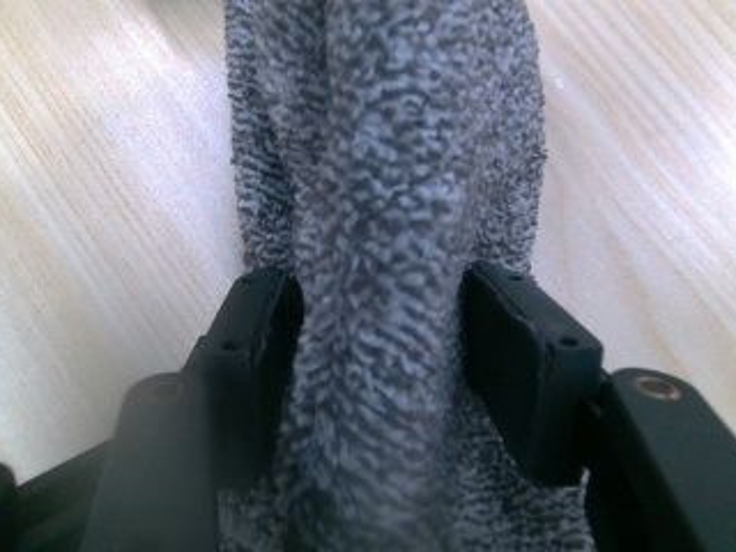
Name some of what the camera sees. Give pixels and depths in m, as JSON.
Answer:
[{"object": "grey cloth", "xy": [408, 173], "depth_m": 0.079}]

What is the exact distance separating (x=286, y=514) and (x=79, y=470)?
0.035 m

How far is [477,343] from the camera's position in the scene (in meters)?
0.093

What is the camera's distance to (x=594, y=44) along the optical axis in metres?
0.153

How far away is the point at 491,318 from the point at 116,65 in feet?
0.376

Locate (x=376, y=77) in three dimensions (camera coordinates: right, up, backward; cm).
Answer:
(0.1, 3.1, -7.8)

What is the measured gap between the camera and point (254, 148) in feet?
0.340

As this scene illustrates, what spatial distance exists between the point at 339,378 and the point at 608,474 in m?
0.039

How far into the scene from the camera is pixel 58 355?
0.110 m

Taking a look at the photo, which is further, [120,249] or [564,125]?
[564,125]

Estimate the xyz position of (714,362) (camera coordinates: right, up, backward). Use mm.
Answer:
(91, -23, -137)

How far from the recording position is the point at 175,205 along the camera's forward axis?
0.399 feet

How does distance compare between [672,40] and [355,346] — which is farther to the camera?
[672,40]

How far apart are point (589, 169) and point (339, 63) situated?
0.092 metres

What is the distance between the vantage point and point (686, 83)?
0.156 meters

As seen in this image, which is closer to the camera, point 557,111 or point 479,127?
point 479,127

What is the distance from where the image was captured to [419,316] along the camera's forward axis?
0.079m

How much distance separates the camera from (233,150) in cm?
12.2
